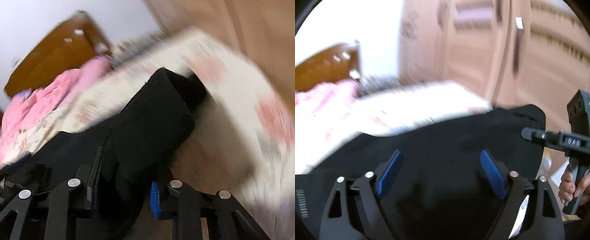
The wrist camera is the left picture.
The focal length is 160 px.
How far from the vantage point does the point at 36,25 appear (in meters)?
1.39

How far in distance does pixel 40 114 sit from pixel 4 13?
174.0cm

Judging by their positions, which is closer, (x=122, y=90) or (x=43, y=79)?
(x=122, y=90)

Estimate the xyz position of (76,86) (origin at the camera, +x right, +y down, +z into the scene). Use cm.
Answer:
(-55.8, -26.5, 119.6)

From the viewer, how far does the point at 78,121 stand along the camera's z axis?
0.45 metres

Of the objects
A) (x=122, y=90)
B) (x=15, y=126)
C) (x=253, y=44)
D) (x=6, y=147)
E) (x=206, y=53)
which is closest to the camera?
(x=253, y=44)

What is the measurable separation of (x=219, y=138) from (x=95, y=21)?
1832 mm

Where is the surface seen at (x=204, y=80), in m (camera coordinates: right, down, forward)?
(0.111, -0.075, 0.296)

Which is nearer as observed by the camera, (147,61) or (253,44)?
(253,44)

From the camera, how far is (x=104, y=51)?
161.1 cm

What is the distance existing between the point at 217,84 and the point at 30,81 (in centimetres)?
222.9

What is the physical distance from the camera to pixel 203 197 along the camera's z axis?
0.248 ft

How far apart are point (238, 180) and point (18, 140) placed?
991mm

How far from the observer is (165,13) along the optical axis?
0.81m

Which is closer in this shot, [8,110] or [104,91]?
[104,91]

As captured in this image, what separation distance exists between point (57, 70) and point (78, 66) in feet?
0.95

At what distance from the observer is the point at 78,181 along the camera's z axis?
2.97 inches

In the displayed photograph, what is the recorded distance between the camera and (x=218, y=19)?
28.0 cm

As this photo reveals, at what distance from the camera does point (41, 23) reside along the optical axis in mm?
1388

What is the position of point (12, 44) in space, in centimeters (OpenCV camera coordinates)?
(-179.5, -102.6, 146.6)

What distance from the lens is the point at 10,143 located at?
0.93m

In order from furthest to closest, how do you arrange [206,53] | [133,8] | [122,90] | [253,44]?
[133,8] > [122,90] > [206,53] > [253,44]

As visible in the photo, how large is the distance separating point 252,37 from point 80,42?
5.671 feet
